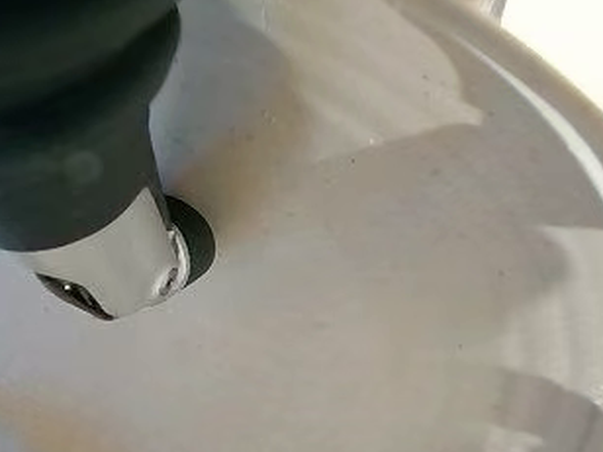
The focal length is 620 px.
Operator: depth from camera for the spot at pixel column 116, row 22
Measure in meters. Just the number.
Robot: 0.065
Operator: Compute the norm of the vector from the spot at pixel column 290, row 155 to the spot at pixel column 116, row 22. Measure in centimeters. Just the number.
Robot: 5.6
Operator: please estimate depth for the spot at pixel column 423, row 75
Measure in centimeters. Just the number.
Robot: 9.8
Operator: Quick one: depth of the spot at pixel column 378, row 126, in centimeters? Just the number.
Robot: 11.1
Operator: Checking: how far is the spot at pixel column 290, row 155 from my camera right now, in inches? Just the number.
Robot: 4.6
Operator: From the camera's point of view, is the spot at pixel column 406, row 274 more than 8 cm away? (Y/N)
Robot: Y
